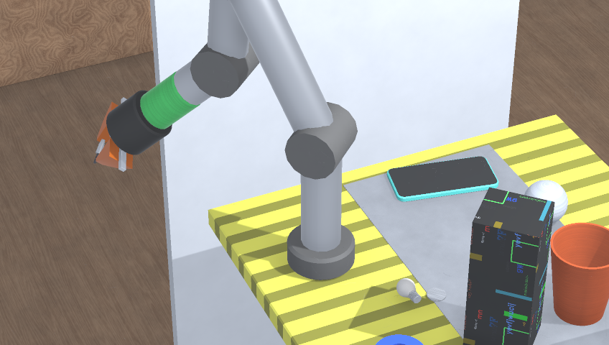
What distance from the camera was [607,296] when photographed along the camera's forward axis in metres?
1.953

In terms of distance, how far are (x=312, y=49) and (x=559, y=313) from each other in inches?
21.33

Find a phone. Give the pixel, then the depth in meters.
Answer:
(442, 178), 2.200 meters

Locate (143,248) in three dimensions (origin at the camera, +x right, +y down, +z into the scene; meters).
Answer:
(-0.319, 0.150, 3.195)

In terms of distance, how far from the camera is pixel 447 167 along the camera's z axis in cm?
222.1

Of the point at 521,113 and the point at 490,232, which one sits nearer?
the point at 490,232

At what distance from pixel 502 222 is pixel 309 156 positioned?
0.841 ft

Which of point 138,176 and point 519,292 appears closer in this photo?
point 519,292

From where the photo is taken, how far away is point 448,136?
8.116 feet

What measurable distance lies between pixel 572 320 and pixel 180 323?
0.712 metres

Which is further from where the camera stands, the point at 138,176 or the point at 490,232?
the point at 138,176

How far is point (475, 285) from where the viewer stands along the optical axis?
1.882 metres

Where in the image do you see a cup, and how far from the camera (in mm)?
[576, 282], 1922 mm

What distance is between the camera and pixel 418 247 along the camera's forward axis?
6.871 ft

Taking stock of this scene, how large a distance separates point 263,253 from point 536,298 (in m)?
0.383

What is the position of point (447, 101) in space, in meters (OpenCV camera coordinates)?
(0.216, -0.107, 2.432)

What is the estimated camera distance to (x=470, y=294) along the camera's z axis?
1892 millimetres

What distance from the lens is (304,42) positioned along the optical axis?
2255mm

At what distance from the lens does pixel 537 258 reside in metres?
1.826
